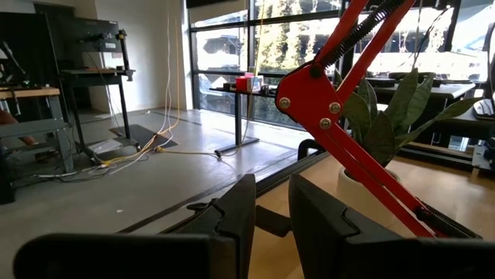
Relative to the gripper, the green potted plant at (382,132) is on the right.
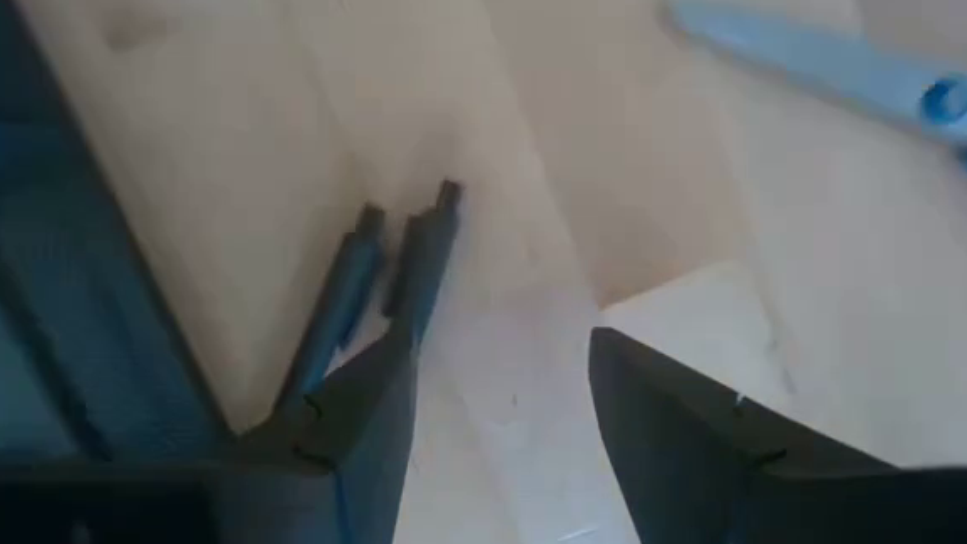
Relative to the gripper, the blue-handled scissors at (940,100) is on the right.
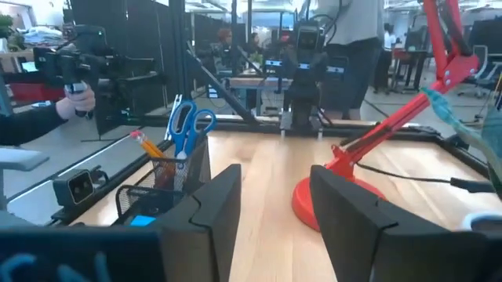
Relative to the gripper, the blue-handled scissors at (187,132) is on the left.
